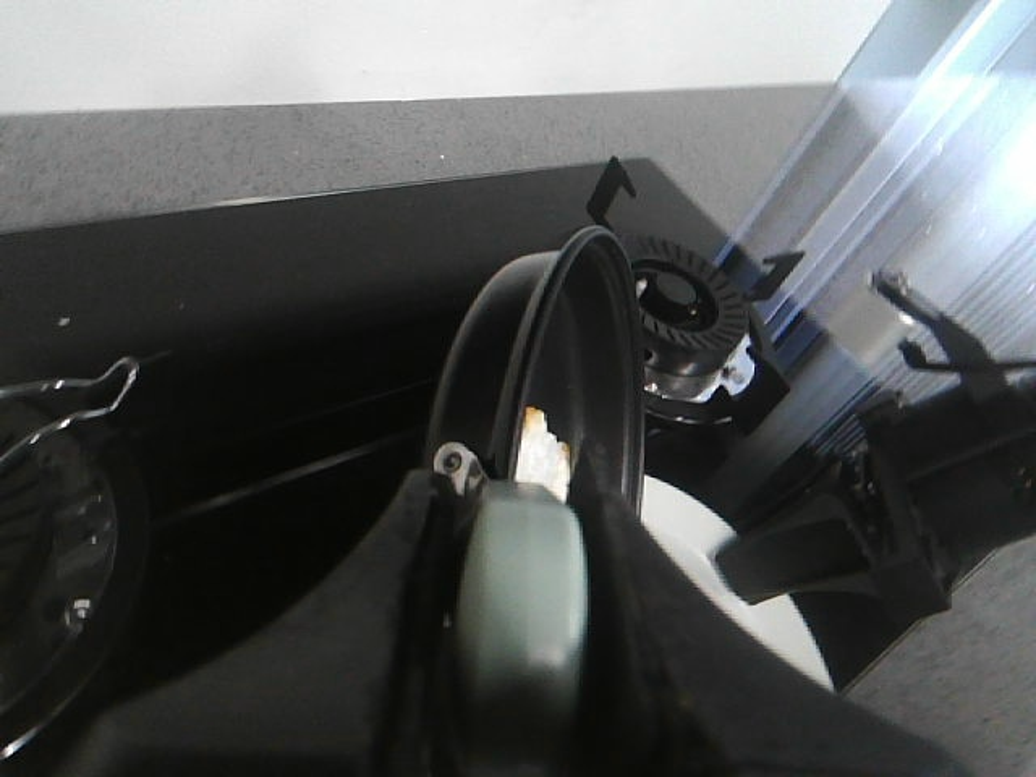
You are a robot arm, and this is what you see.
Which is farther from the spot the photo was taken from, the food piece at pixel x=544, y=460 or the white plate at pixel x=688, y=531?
white plate
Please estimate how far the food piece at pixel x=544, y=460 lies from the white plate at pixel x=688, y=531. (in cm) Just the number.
18.8
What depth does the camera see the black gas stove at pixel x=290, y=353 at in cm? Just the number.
43.3
